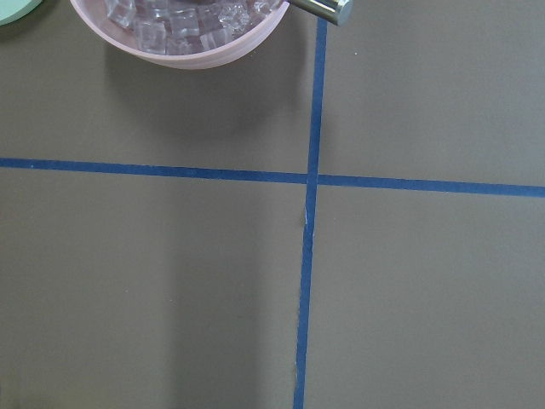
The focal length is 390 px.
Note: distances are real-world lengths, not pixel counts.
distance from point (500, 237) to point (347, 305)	0.159 metres
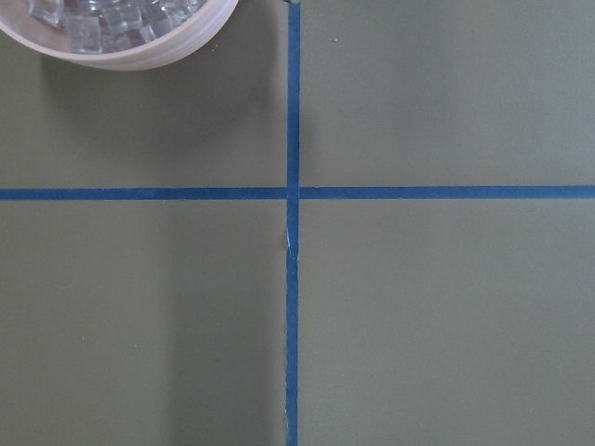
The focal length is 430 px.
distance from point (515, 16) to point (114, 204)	0.364 metres
